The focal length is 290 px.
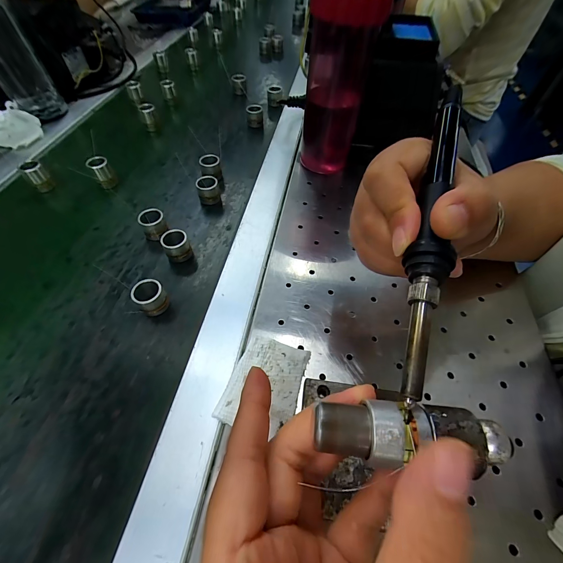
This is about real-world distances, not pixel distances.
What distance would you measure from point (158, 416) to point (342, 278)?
0.620 ft

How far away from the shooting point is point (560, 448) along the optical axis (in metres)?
0.201

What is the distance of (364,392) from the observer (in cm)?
13.1

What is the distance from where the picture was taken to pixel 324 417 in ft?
0.388

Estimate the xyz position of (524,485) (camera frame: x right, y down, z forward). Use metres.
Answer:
(0.162, 0.135, 0.190)

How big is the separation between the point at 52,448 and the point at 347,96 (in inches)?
16.87

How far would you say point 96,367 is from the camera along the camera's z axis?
224mm

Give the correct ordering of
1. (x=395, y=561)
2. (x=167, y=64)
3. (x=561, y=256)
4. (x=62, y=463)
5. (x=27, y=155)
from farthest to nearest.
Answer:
1. (x=167, y=64)
2. (x=27, y=155)
3. (x=561, y=256)
4. (x=62, y=463)
5. (x=395, y=561)

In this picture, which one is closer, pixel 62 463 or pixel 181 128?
pixel 62 463

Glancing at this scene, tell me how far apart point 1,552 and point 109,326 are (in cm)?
14.4

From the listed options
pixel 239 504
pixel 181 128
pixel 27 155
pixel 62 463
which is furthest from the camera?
pixel 181 128

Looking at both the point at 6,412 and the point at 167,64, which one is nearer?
the point at 6,412

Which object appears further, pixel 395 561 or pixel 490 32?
pixel 490 32

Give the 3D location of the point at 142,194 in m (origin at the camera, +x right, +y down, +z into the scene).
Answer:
(-0.171, -0.108, 0.353)

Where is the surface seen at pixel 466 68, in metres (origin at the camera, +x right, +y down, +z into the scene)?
(0.437, -0.502, 0.676)

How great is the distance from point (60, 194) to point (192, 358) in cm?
29.2

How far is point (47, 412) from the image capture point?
206 millimetres

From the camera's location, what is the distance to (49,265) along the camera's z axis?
283 millimetres

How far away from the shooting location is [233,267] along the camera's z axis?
0.899ft

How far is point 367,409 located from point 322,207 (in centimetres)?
25.2

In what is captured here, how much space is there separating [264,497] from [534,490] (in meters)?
0.197

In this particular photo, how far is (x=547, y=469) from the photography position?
0.194m

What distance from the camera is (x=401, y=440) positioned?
0.112 m
